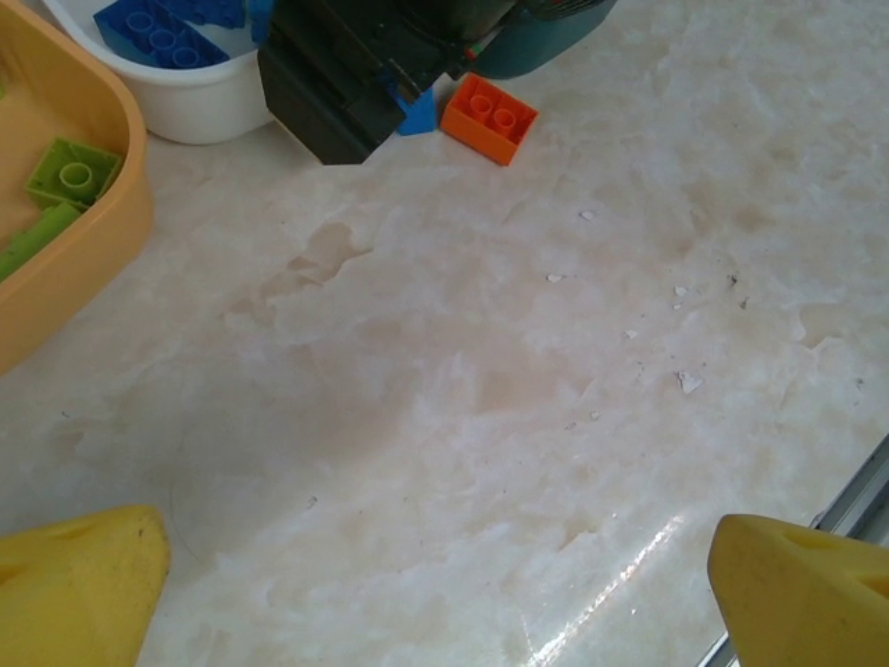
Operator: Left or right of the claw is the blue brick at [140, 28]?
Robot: left
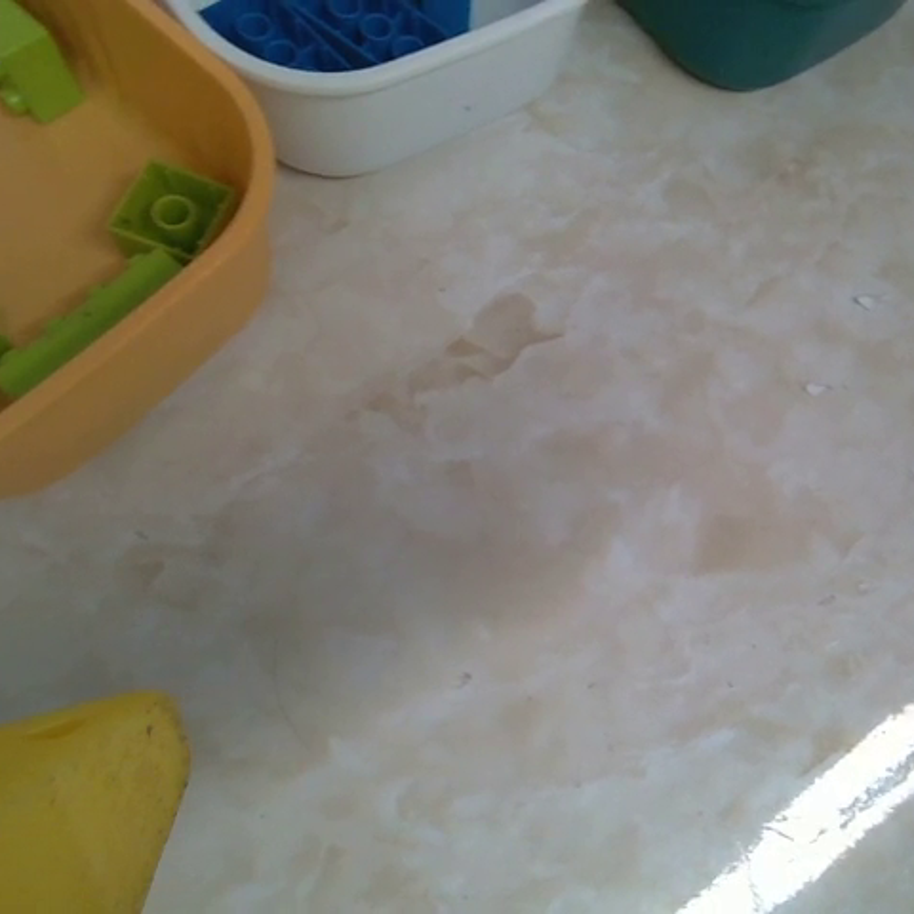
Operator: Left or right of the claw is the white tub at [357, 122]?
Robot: left
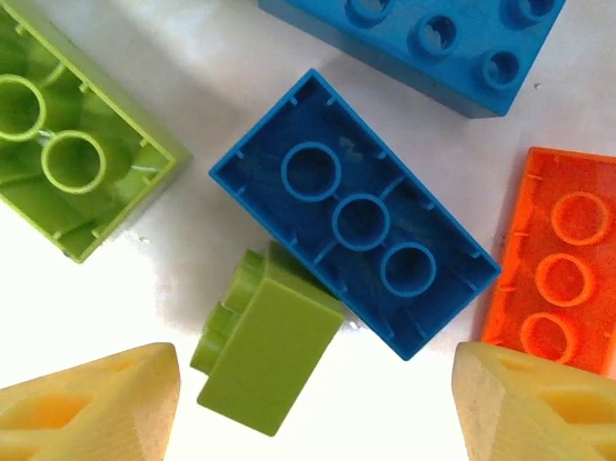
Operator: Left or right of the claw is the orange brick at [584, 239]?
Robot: right
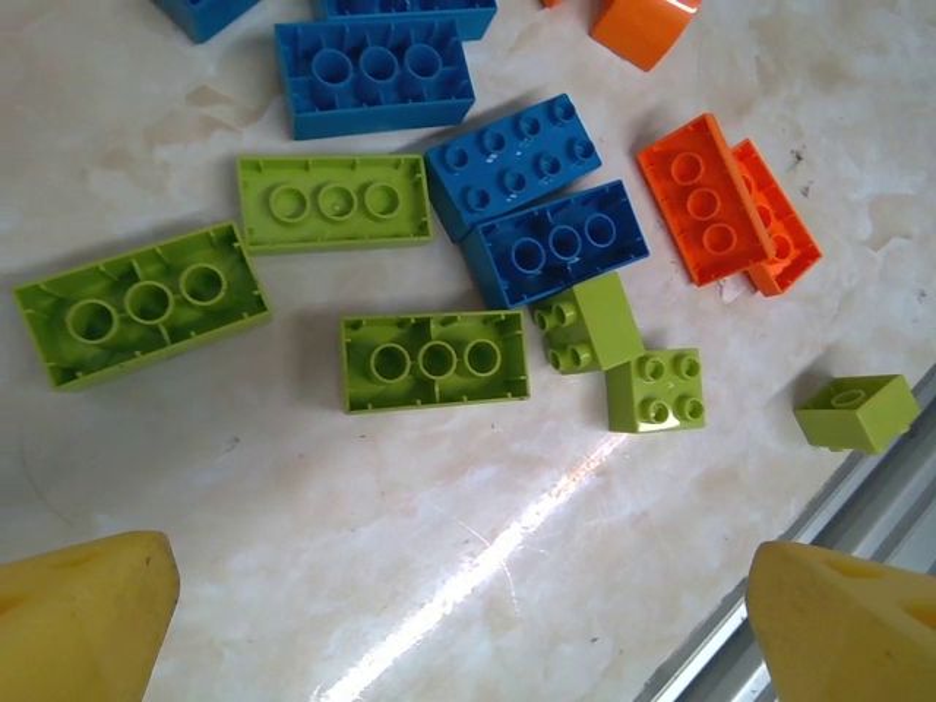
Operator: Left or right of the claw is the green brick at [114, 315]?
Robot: left
